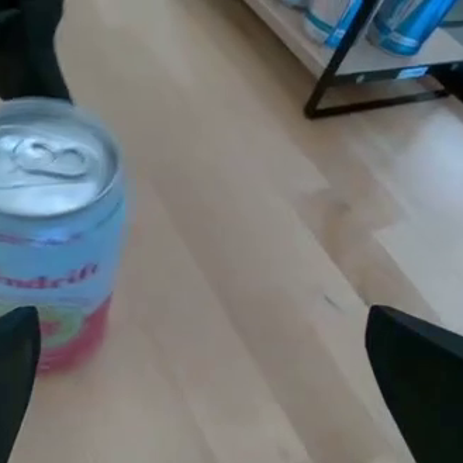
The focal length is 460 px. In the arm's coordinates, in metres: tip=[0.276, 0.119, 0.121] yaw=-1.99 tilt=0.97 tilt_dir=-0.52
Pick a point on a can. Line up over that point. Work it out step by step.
Can: at (34, 182)
Where the gripper would land: (151, 450)
Gap right in the image ≈ -0.053 m
Gap up in the image ≈ 0.054 m
Image right, in the arm's axes = (cos(yaw), sin(yaw)) = (cos(-1.99), sin(-1.99)) = (-0.407, -0.913)
Image up, in the arm's axes = (-sin(yaw), cos(yaw)) = (0.913, -0.407)
Move = gap right · image right + gap up · image up = -0.053 · (-0.407, -0.913) + 0.054 · (0.913, -0.407) = (0.071, 0.026) m
Goal = tip + move = (0.276, 0.119) + (0.071, 0.026) = (0.347, 0.145) m
Distance to move = √(0.071² + 0.026²) = 0.076 m
Lined up to begin with (within 0.02 m)? 0.076 ≥ 0.02, so no
